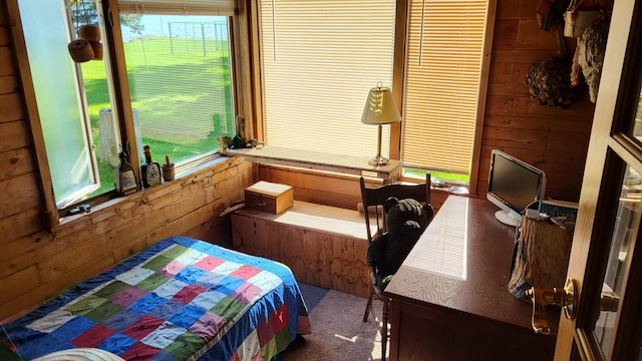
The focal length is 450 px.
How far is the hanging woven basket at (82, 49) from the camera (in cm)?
216.4
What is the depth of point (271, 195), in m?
3.414
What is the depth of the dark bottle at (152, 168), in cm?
278.5
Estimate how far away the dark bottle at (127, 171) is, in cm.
263.3
